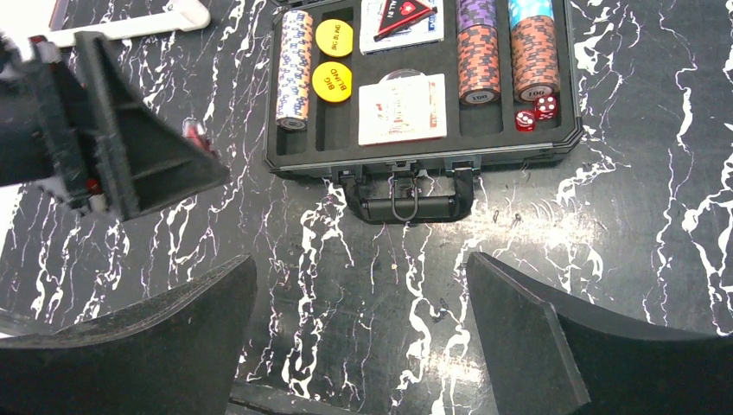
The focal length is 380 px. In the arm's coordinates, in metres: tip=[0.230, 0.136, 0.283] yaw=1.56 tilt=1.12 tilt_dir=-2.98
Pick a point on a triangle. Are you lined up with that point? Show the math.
Triangle: at (395, 22)
Spot straight below the gripper: (447, 279)
Error right in the image: about -0.029 m
Error up in the image: about 0.262 m
Image right, in the arm's axes = (cos(yaw), sin(yaw)) = (cos(1.56), sin(1.56)) = (0.011, 1.000)
Image up, in the arm's axes = (-sin(yaw), cos(yaw)) = (-1.000, 0.011)
Move = error right * image right + error up * image up = -0.029 * (0.011, 1.000) + 0.262 * (-1.000, 0.011) = (-0.262, -0.026) m
New position = tip + move = (0.230, 0.136) + (-0.262, -0.026) = (-0.032, 0.110) m
Length of the move = sqrt((-0.262)^2 + (-0.026)^2) = 0.263 m
Lined up (within 0.02 m)? 0.263 >= 0.02, so no
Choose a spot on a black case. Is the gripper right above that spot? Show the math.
Black case: at (319, 151)
Spot straight below the gripper: (447, 279)
Error right in the image: about -0.125 m
Error up in the image: about 0.139 m
Image right, in the arm's axes = (cos(yaw), sin(yaw)) = (cos(1.56), sin(1.56)) = (0.011, 1.000)
Image up, in the arm's axes = (-sin(yaw), cos(yaw)) = (-1.000, 0.011)
Move = error right * image right + error up * image up = -0.125 * (0.011, 1.000) + 0.139 * (-1.000, 0.011) = (-0.140, -0.123) m
New position = tip + move = (0.230, 0.136) + (-0.140, -0.123) = (0.090, 0.013) m
Length of the move = sqrt((-0.140)^2 + (-0.123)^2) = 0.186 m
Lined up (within 0.02 m)? 0.186 >= 0.02, so no
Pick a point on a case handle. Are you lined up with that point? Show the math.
Case handle: at (413, 209)
Spot straight below the gripper: (447, 279)
Error right in the image: about -0.029 m
Error up in the image: about 0.073 m
Image right, in the arm's axes = (cos(yaw), sin(yaw)) = (cos(1.56), sin(1.56)) = (0.011, 1.000)
Image up, in the arm's axes = (-sin(yaw), cos(yaw)) = (-1.000, 0.011)
Move = error right * image right + error up * image up = -0.029 * (0.011, 1.000) + 0.073 * (-1.000, 0.011) = (-0.073, -0.028) m
New position = tip + move = (0.230, 0.136) + (-0.073, -0.028) = (0.157, 0.108) m
Length of the move = sqrt((-0.073)^2 + (-0.028)^2) = 0.078 m
Lined up (within 0.02 m)? 0.078 >= 0.02, so no
